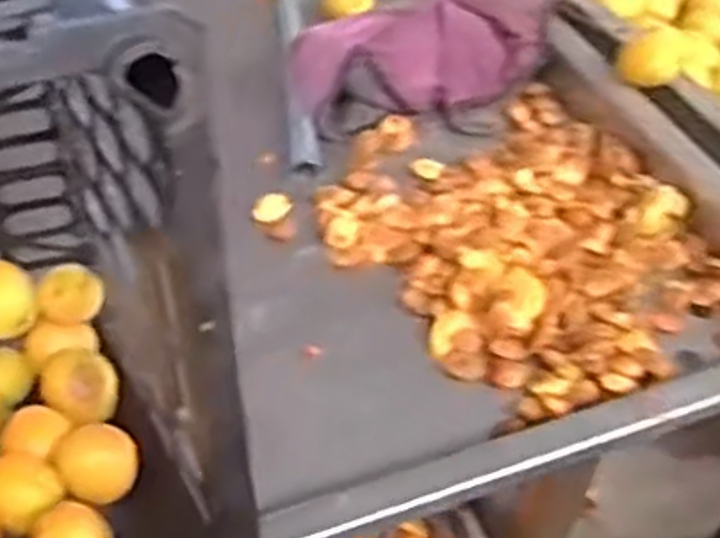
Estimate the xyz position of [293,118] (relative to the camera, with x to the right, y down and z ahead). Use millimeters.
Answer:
(-60, -129, 930)

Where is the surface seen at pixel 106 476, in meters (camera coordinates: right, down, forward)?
(-0.146, 0.119, 0.587)

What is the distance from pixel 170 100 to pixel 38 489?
298mm

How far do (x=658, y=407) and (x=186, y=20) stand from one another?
1.500 feet

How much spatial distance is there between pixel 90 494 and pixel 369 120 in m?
0.495

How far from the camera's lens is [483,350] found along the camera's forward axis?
2.550 ft

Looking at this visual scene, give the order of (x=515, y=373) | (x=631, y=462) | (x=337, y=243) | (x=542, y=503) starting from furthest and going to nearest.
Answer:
(x=631, y=462), (x=542, y=503), (x=337, y=243), (x=515, y=373)

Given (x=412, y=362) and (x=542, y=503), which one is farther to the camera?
(x=542, y=503)

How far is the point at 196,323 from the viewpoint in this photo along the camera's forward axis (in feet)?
1.445

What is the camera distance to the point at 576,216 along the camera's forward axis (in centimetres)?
89.2

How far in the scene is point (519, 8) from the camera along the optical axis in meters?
1.010

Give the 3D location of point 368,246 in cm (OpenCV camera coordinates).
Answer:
(0.5, -1.6, 84.3)

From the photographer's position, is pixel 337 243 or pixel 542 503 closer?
pixel 337 243

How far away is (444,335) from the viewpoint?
781 millimetres

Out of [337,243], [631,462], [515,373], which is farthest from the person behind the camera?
[631,462]

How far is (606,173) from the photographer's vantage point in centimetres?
92.2

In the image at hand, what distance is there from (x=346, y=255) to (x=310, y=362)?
0.345 ft

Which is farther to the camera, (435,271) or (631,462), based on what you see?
(631,462)

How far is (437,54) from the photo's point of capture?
1.009 meters

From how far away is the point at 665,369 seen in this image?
2.547 ft

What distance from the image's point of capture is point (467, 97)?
3.264 feet

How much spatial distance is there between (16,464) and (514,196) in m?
0.467

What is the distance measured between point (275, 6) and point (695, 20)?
0.408 meters
